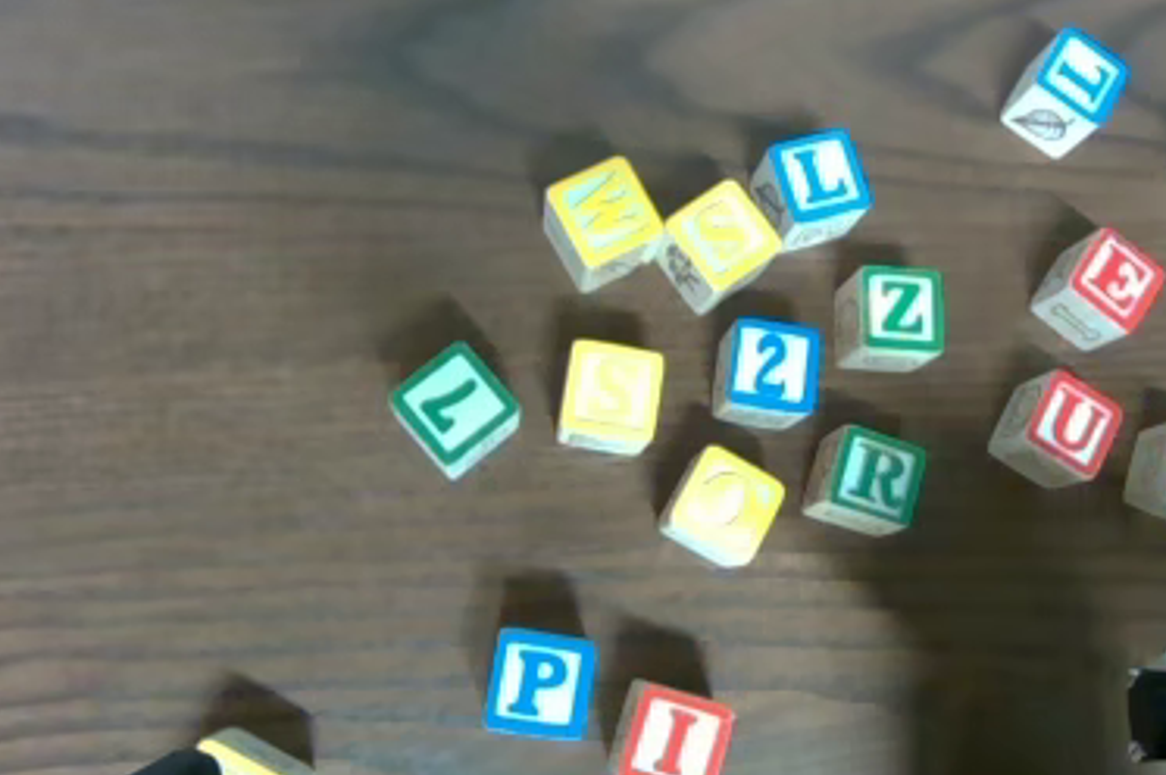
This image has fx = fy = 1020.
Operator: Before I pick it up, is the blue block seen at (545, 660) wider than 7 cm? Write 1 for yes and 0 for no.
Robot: 0
